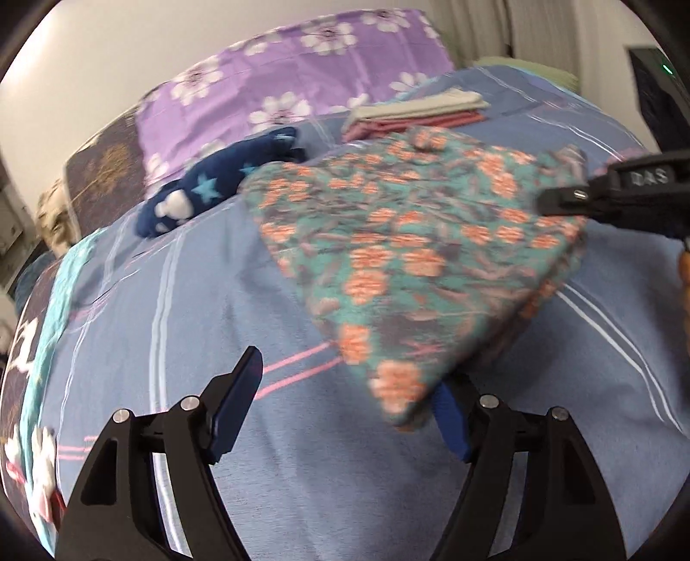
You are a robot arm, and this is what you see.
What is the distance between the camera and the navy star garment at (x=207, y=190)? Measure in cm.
Approximately 40.8 cm

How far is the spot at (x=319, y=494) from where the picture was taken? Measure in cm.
Approximately 11.2 cm

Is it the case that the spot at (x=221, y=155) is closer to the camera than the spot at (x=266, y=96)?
Yes

